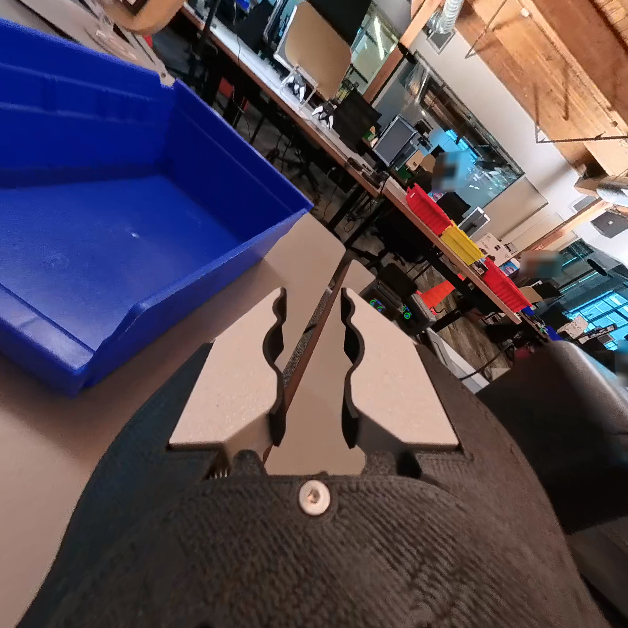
Question: How far is it from the spot at pixel (432,39) over to the blue bin at (112,244) in centimetres? Digits only.
Answer: 740.9

Question: What's the range from the camera to the blue bin at (112,244) in centimetres? Digits only.
Answer: 23.9

Question: The spot at pixel (36,226) and the spot at pixel (186,129): which is further from the camera?
Answer: spot at pixel (186,129)

Question: Tell me which of the spot at pixel (591,60) and the spot at pixel (217,168) sits nearer to the lens.
Answer: spot at pixel (217,168)

Question: Would the spot at pixel (432,39) be farther from the viewpoint than the spot at pixel (66,523)?
Answer: yes

Question: i need the depth for the spot at pixel (8,410)
Measure in centimetres. Digits only.
Answer: 14.2

Question: Estimate the real-world distance between the spot at pixel (591,60) and the spot at pixel (217,168). Measure in centimetres. Digits only.
Answer: 586.2

Question: Please determine how far apart the spot at pixel (186,129) and the spot at pixel (36,226) are. Measure in centimetres. Digits only.
Answer: 20.9

